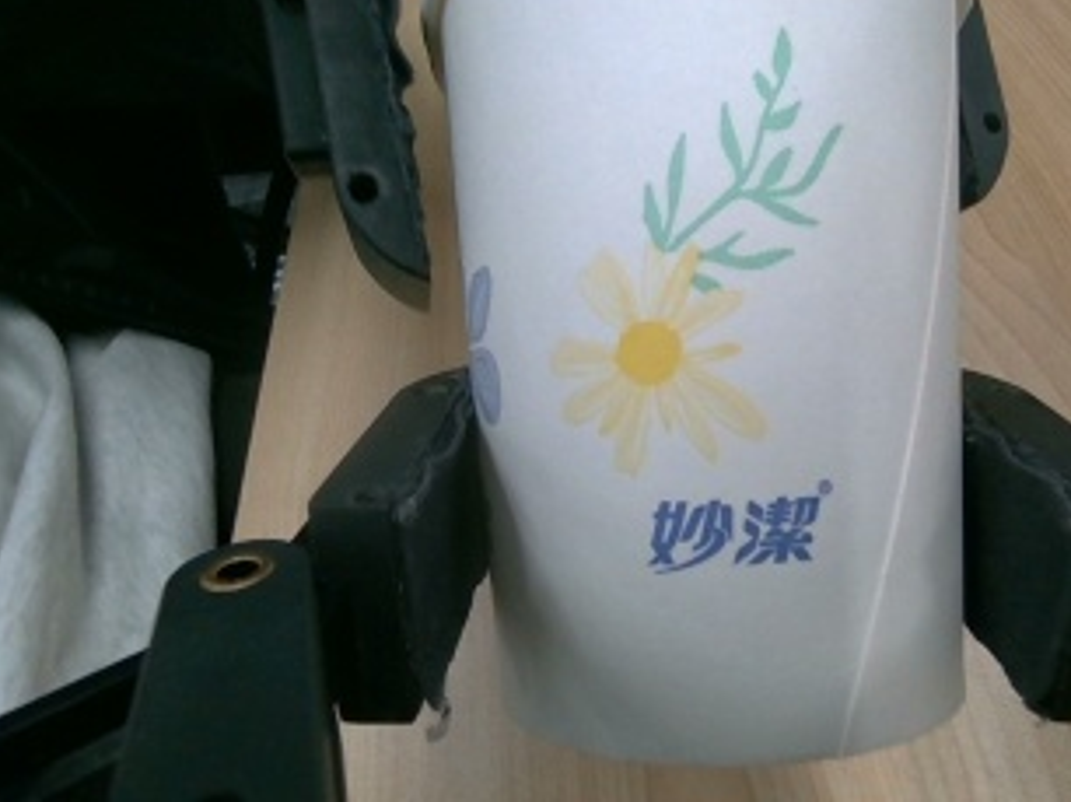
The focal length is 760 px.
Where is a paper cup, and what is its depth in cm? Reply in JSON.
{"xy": [701, 110], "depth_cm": 7.0}
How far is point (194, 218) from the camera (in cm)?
34.0
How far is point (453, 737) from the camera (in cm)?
18.3
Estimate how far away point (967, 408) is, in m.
0.088
